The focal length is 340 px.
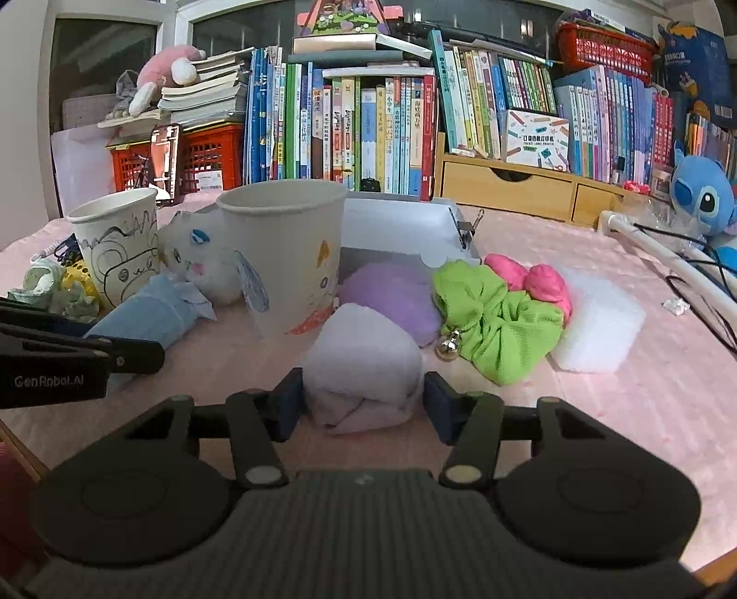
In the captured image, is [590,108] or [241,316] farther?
[590,108]

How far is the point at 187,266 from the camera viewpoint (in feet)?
0.72

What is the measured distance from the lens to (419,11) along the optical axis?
61.4 centimetres

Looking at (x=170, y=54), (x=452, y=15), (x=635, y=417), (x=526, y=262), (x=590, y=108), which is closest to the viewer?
(x=635, y=417)

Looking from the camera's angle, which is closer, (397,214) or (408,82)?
(397,214)

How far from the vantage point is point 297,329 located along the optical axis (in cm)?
19.9

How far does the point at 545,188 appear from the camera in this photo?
51.7 cm

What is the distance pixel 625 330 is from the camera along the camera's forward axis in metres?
0.17

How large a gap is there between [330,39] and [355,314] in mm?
628

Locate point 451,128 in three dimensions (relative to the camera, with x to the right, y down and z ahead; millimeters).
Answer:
(157, -302, 560)

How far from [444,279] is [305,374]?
4.12 inches

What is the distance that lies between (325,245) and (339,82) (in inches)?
20.44

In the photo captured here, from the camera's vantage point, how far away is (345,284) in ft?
0.71

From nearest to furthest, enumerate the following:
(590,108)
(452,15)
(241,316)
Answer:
1. (241,316)
2. (590,108)
3. (452,15)

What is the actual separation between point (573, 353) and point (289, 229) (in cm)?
17.5

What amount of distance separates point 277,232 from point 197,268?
0.298 ft

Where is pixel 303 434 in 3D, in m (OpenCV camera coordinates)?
(-0.028, 0.064, 0.146)

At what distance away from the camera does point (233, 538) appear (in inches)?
1.53

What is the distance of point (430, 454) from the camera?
14.0 centimetres

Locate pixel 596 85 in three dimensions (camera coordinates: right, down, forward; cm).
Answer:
(42.1, -37.9, 42.7)

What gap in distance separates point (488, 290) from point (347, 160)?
50.5 cm

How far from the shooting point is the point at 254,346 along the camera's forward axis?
203mm

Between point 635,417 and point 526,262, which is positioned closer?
point 635,417
